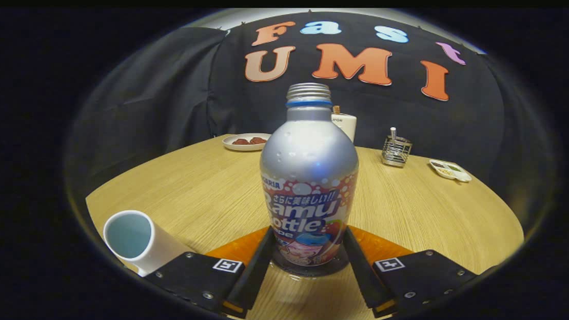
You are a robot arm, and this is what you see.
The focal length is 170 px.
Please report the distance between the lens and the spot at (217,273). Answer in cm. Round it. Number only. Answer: 6
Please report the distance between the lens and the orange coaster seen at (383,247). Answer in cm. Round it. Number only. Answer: 8
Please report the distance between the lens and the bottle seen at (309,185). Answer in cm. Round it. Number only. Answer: 9
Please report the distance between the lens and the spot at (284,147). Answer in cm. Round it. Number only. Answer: 9
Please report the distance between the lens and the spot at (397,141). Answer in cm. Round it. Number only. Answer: 45
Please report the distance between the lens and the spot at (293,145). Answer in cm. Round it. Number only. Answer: 9
